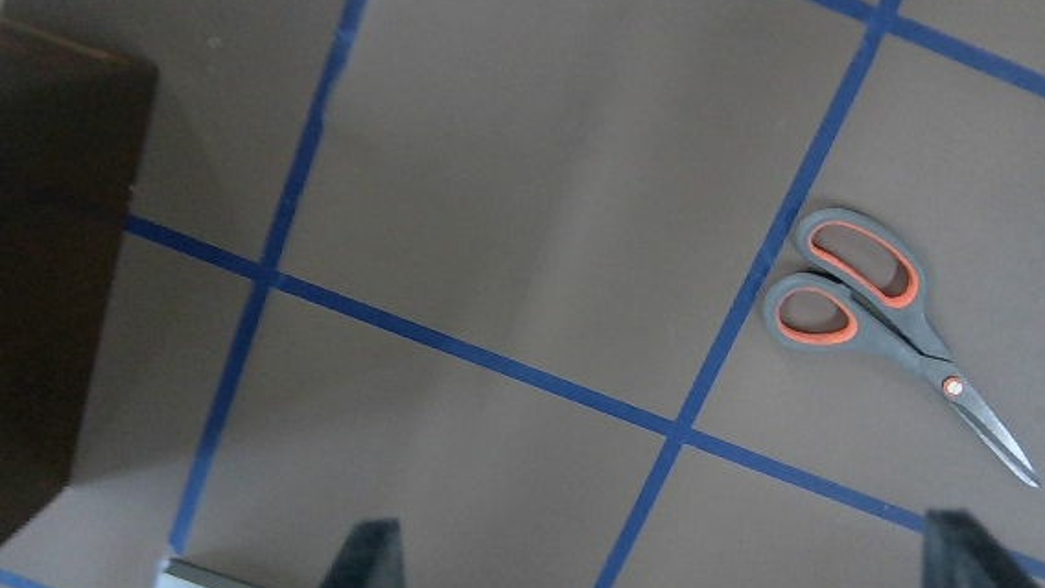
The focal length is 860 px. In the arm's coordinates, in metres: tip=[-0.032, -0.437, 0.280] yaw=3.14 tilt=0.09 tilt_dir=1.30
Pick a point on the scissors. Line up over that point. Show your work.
Scissors: pixel (881, 321)
Going straight down, the gripper lands at: (634, 231)
Gap right in the picture ≈ 0.129 m
Gap up in the picture ≈ -0.051 m
Picture right, in the arm's axes = (cos(yaw), sin(yaw)) = (cos(3.14), sin(3.14)) = (-1.000, 0.002)
Picture up, in the arm's axes = (-sin(yaw), cos(yaw)) = (-0.002, -1.000)
Move = gap right × picture right + gap up × picture up = 0.129 × (-1.000, 0.002) + (-0.051) × (-0.002, -1.000) = (-0.129, 0.051) m
Target = tip + move = (-0.032, -0.437) + (-0.129, 0.051) = (-0.161, -0.386) m
Distance to move = √((-0.129)² + 0.051²) = 0.139 m
Already lined up (within 0.02 m)? 0.139 ≥ 0.02, so no
